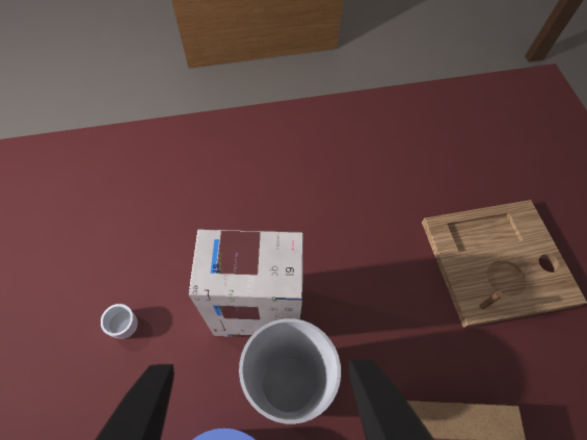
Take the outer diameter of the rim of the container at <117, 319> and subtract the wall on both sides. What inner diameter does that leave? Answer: 3cm
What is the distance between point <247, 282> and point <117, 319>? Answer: 21cm
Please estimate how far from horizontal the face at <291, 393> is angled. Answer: 0°
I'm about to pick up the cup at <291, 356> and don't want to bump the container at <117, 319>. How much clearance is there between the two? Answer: 15cm
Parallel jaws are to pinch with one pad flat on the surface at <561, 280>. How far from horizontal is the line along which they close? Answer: 90°
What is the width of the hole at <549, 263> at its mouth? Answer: 2cm
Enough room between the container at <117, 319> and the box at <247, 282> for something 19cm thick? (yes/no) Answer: No
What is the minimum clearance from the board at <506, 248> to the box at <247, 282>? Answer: 17cm
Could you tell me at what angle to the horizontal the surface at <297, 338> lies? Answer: 83°
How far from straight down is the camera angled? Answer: 29°
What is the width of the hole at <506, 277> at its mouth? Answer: 4cm
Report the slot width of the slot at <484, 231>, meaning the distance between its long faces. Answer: 4cm
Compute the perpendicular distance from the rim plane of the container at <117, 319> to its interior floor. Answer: 2cm
